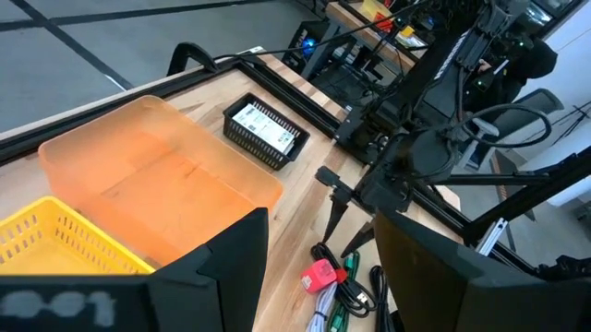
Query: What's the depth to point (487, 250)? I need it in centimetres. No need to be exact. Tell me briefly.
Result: 68 centimetres.
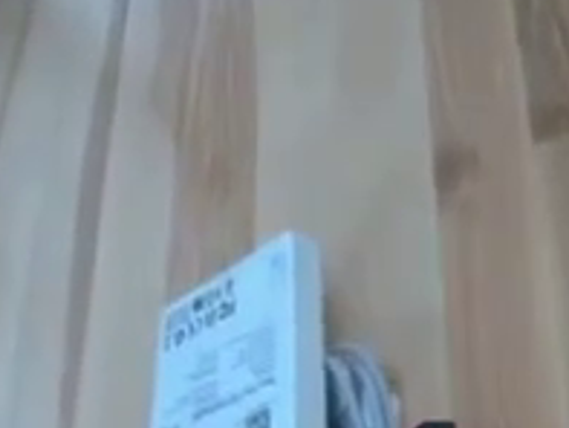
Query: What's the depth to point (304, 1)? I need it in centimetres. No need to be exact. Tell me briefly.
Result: 49 centimetres.
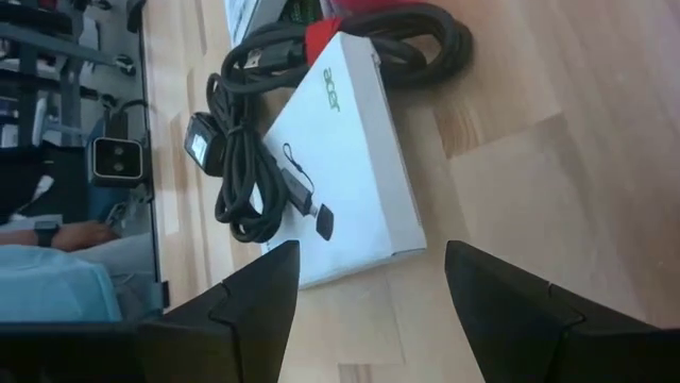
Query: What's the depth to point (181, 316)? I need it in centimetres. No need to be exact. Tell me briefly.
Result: 6 centimetres.
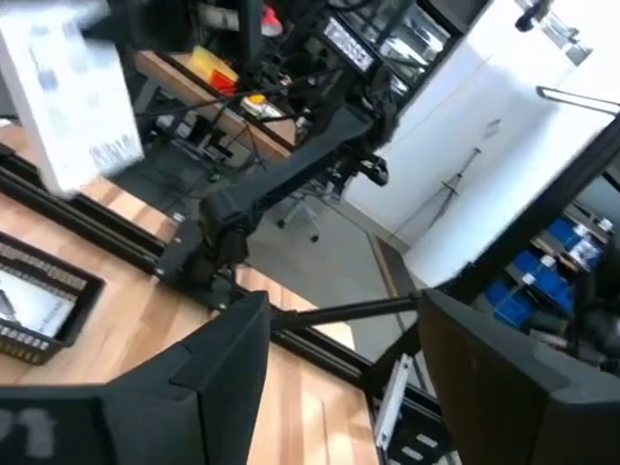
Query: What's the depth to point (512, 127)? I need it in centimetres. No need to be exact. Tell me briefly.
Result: 427 centimetres.
